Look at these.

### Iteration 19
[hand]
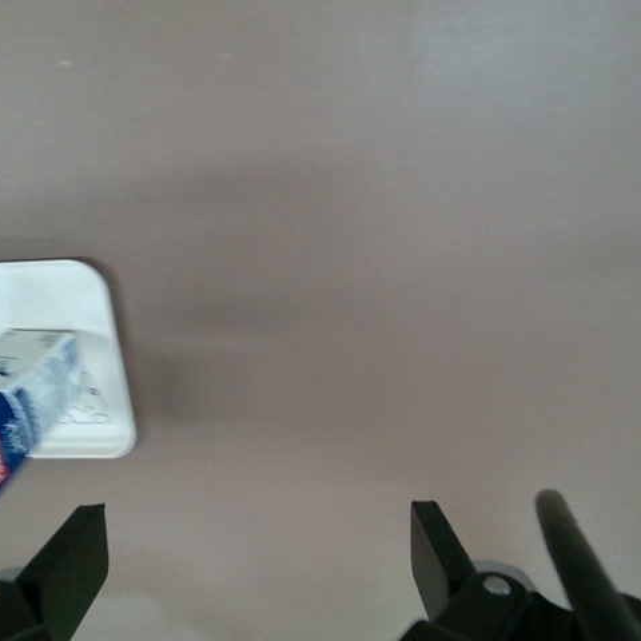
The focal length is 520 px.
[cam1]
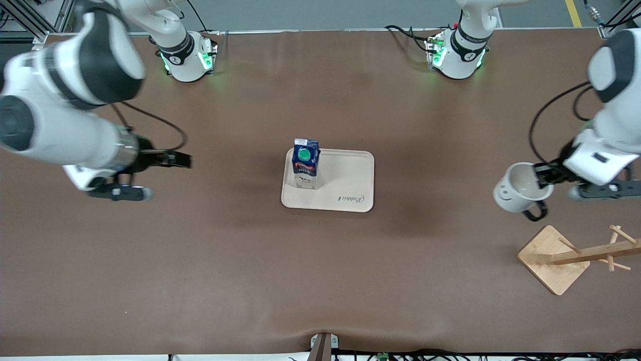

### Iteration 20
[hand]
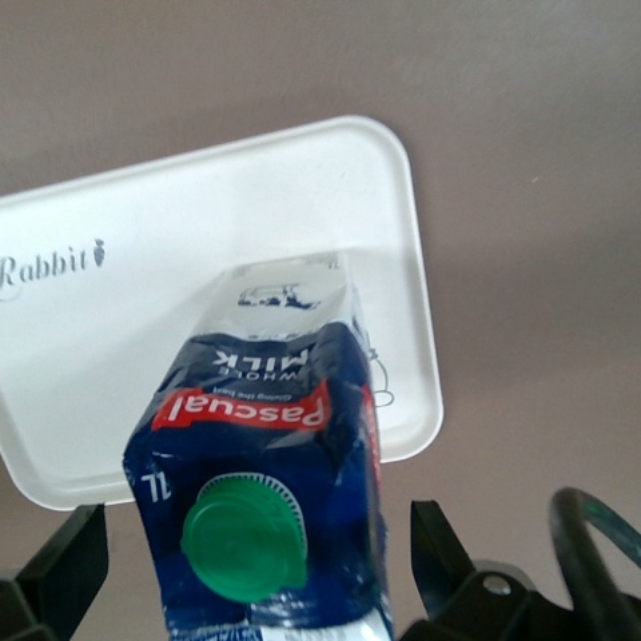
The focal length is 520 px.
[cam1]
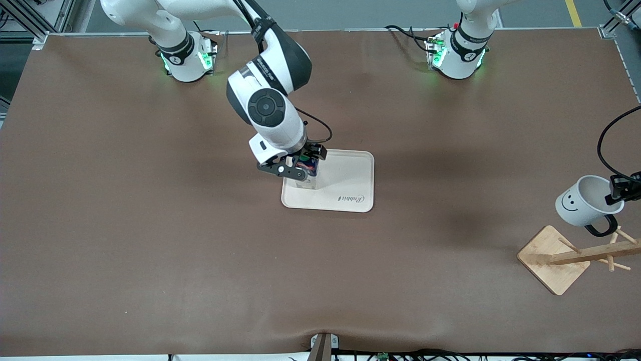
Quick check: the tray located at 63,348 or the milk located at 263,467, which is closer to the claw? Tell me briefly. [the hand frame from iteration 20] The milk, it's closer.
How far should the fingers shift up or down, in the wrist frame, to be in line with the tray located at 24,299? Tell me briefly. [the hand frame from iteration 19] That's 42 mm up, gripper frame.
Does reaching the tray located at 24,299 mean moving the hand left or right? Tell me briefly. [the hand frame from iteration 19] Hmm, left.
